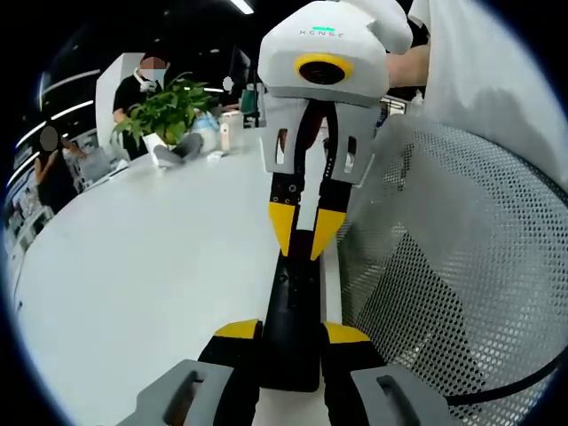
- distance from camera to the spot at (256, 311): 0.13 m
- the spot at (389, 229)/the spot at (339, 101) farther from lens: the spot at (389, 229)
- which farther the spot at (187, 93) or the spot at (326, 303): the spot at (187, 93)
